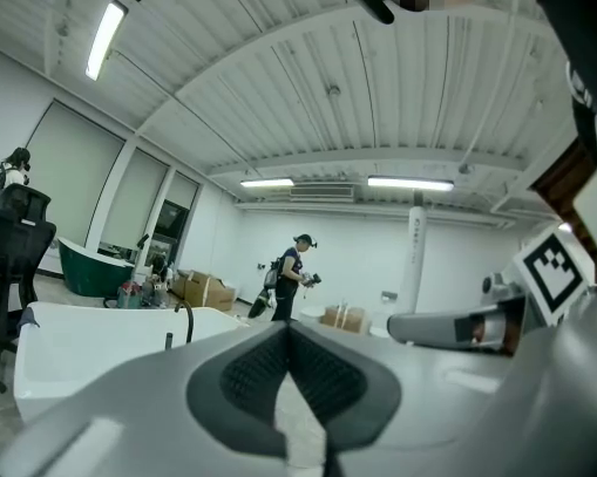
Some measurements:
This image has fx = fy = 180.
Input: depth of the surface at (270, 294)
Reply in plain English.
Output: It's about 2.09 m away.
Input: Report the depth value at the surface at (293, 317). Reply in plain English.
Output: The camera is 3.57 m from the surface at (293, 317).
Input: Could you figure out which of the surface at (251, 212) and the surface at (347, 208) is farther away? Reply in plain English.
Output: It would be the surface at (251, 212).
Input: What's the z-distance of the surface at (141, 311) from the camera? Reply in plain English.
Output: About 0.92 m.
Input: what is distance of the surface at (398, 224) to the camera
Reply in plain English.
Output: About 3.31 m from the camera.
Input: Distance of the surface at (156, 290) from the lens? Reply in plain English.
Output: I'd estimate 2.10 m.
